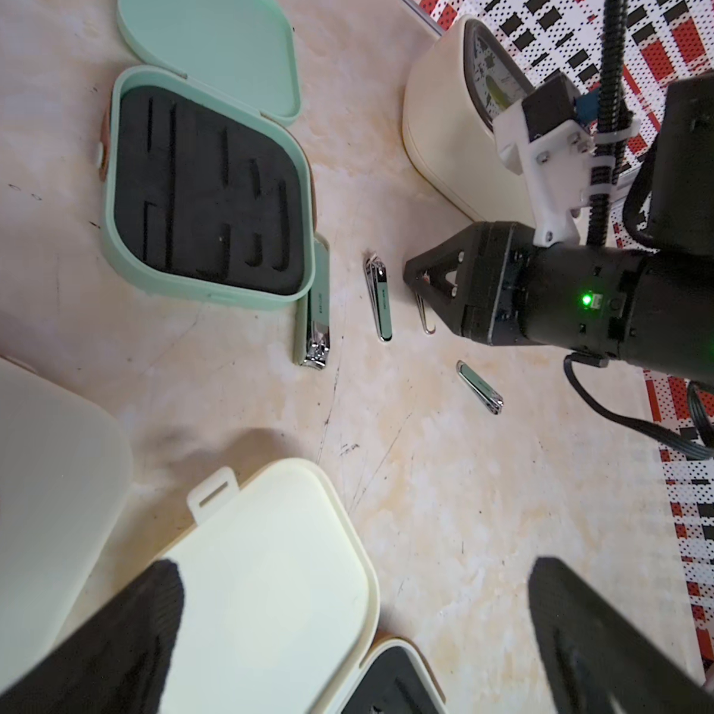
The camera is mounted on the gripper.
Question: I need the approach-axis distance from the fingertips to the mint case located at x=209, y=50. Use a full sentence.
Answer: Along where the gripper points, the separation between its tips and the mint case located at x=209, y=50 is 21.8 cm.

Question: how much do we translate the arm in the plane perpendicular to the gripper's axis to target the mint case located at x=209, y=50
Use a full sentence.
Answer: For a straight-on approach to the mint case located at x=209, y=50, shift the end effector 8.2 cm left and 13.0 cm up.

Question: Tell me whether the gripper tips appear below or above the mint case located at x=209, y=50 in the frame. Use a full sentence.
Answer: The gripper tips appear below the mint case located at x=209, y=50 in the frame.

